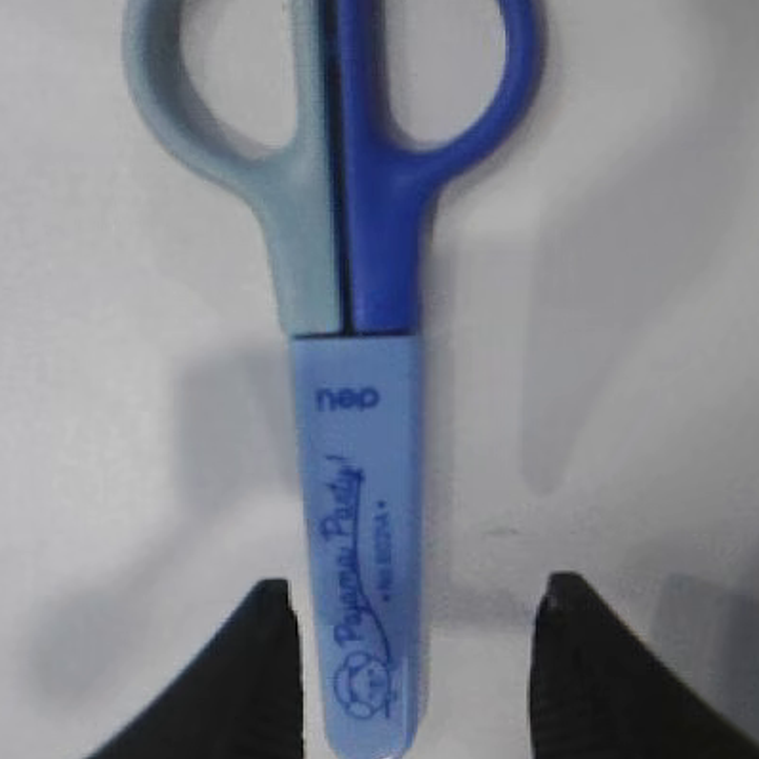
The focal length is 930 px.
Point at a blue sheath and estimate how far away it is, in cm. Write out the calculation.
Position in the image: (355, 384)
Endpoints: (309, 552), (418, 552)
Size in pixels = 418 - 309 = 109 px
Physical size ~ 1.6 cm
Distance = focal length * physical size / size in pixels = 930 * 1.6 / 109 = 13.7 cm
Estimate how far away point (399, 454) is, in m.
0.13
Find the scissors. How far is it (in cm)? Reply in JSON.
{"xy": [338, 199], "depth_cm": 12.9}
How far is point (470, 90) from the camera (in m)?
0.13
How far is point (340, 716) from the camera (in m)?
0.14
